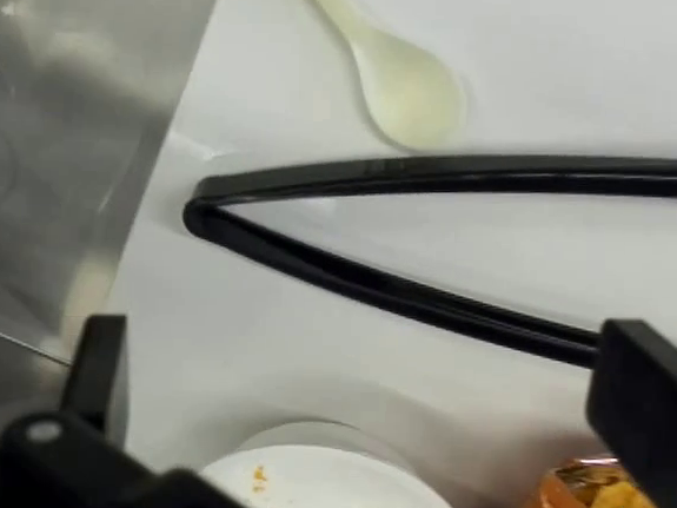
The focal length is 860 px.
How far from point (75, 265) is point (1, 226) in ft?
0.205

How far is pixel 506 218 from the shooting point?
0.390 meters

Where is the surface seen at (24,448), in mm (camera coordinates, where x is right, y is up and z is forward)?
(-40, -25, 105)

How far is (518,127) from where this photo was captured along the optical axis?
371 millimetres

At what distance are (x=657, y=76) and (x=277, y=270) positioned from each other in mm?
174

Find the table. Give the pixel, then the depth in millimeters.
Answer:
(615,64), 356 millimeters

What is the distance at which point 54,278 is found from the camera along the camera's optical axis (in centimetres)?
62.9

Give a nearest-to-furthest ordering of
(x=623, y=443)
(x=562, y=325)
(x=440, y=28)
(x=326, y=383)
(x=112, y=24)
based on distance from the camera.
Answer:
(x=623, y=443) → (x=440, y=28) → (x=562, y=325) → (x=326, y=383) → (x=112, y=24)

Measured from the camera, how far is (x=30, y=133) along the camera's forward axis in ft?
1.892

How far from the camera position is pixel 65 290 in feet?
2.079

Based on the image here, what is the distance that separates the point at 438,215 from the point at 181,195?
11.6 centimetres

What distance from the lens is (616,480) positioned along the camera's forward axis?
41.9 centimetres

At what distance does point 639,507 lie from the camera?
41.9cm

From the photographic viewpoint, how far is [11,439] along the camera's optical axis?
0.351 feet

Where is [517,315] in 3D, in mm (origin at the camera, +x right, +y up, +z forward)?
(79, -28, 411)

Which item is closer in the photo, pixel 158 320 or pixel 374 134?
pixel 374 134

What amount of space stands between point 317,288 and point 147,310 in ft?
0.286

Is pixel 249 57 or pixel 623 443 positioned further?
pixel 249 57
